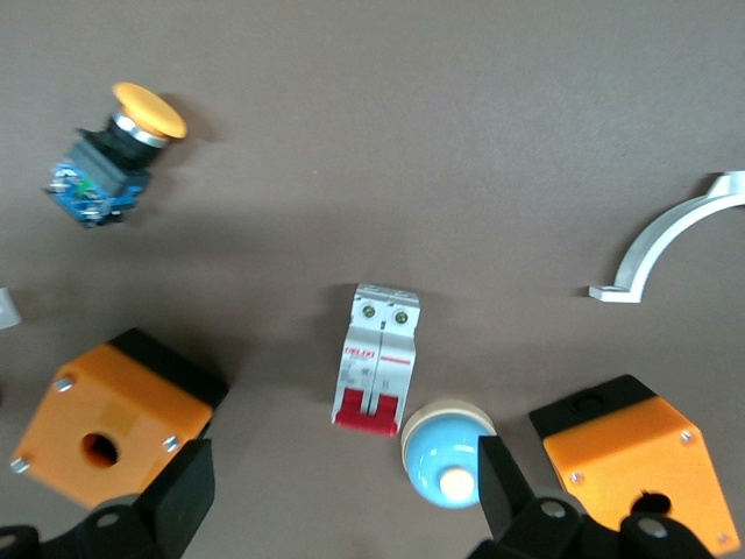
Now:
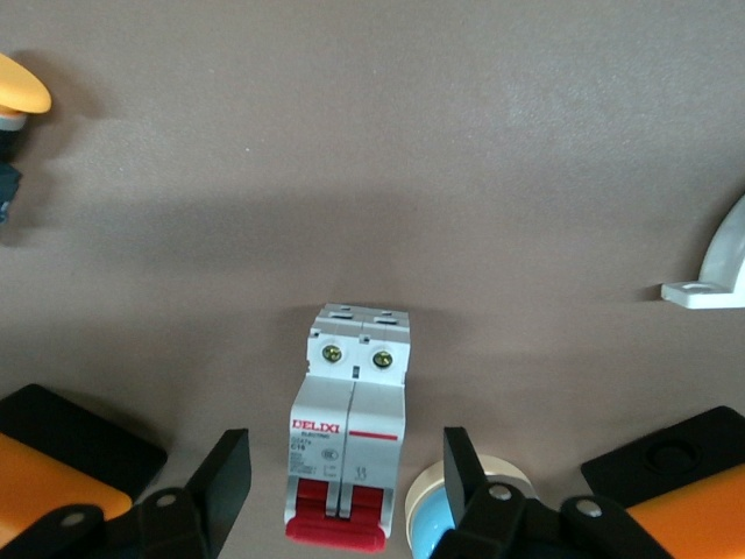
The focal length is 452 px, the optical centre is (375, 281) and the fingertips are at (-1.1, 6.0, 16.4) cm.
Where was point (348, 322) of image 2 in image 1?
[378, 293]
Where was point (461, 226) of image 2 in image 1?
[457, 236]
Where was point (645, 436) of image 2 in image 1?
[575, 393]
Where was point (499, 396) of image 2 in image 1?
[475, 358]
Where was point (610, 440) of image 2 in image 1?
[550, 395]
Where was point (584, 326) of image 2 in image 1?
[536, 311]
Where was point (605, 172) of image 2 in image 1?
[555, 207]
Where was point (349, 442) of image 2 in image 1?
[379, 365]
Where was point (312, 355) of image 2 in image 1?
[355, 312]
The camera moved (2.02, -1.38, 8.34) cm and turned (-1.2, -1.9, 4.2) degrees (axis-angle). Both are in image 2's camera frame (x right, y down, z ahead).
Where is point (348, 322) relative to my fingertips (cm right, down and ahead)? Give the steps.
In image 1: (378, 293)
Lens distortion: small
With the camera's turn undone = (378, 293) rotated by (1.2, 1.9, -4.2) degrees = (394, 283)
Disparity in x = 394 - 348 = 46 px
Pixels from centre = 394 - 375 = 19 px
Depth = (focal length * move right - pixels from centre * move ahead) / disparity = (452 * 2.02 - 19 * 8.34) / 46 = (913.04 - 158.46) / 46 = 754.58 / 46 = 16.4 cm
Right of the camera = (x - centre x) * depth / focal length = (348 - 375) * 16.4 / 452 = -1.0 cm
Down from the camera = (y - centre y) * depth / focal length = (322 - 281) * 16.4 / 452 = 1.5 cm
From the fingertips = (right, down, depth) - fingertips = (-1.0, 1.5, 16.4) - (-1.1, 6.0, 16.4) = (0.1, -4.5, 0.0) cm
Between the fingers? no
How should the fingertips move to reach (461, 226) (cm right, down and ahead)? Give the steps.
In image 1: (457, 236)
Lens distortion: small
With the camera's turn undone = (457, 236) rotated by (1.2, 1.9, -4.2) degrees = (469, 220)
Disparity in x = 469 - 461 = 8 px, too small to triangulate
Estimated depth: about 18.5 cm
Right of the camera = (x - centre x) * depth / focal length = (461 - 375) * 18.5 / 452 = 3.5 cm
Down from the camera = (y - centre y) * depth / focal length = (226 - 281) * 18.5 / 452 = -2.3 cm
From the fingertips = (right, down, depth) - fingertips = (3.5, -2.3, 18.5) - (-1.1, 6.0, 16.4) = (4.6, -8.3, 2.1) cm
Between the fingers? no
